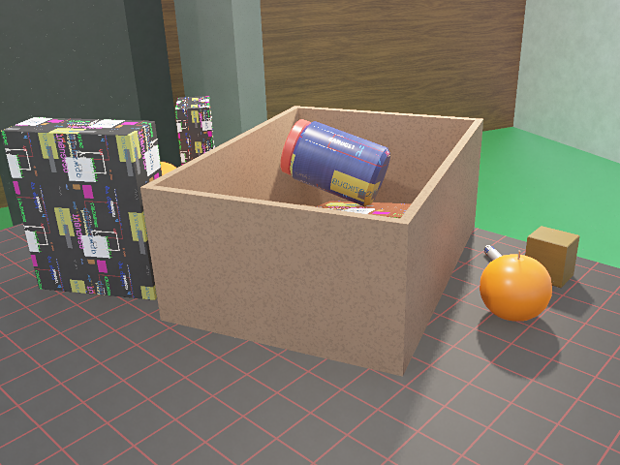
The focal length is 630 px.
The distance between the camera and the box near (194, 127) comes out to one hundred eleven centimetres.
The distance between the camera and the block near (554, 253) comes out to seventy-eight centimetres.
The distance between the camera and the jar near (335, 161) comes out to eighty centimetres.
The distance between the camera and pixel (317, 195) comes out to one hundred five centimetres.
